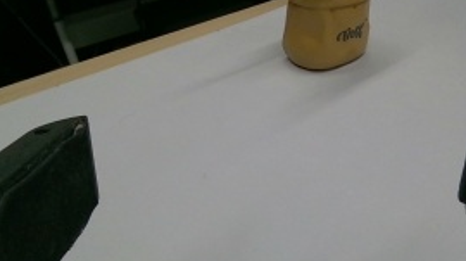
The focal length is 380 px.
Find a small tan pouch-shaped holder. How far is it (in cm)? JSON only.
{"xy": [327, 19], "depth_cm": 32.8}
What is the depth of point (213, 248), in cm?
19.8
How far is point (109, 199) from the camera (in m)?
0.236
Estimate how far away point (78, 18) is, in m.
1.555
